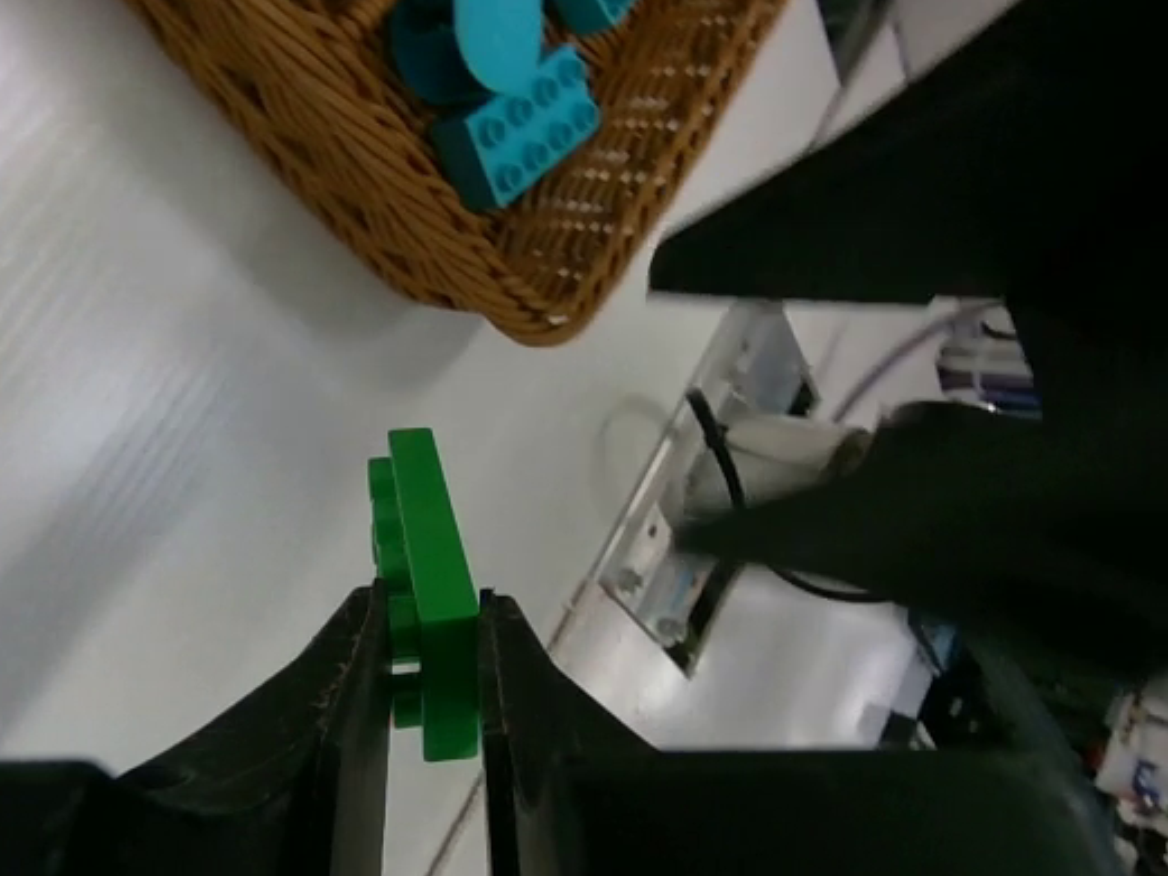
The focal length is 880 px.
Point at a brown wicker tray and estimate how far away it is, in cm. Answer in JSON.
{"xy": [276, 39], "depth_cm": 20.5}
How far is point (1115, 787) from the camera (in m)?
2.032
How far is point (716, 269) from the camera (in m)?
0.183
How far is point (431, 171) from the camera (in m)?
0.244
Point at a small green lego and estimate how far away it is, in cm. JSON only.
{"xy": [420, 561], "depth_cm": 14.6}
